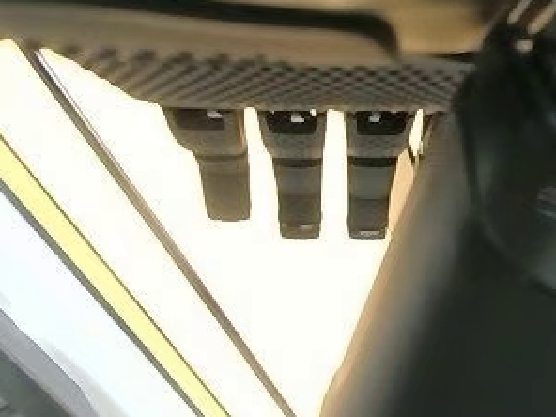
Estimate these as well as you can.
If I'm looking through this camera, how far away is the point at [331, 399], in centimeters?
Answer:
Its depth is about 7.2 centimetres.
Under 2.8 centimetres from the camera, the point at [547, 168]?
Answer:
No
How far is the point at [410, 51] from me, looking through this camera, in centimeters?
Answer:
Estimated at 5.9 centimetres.
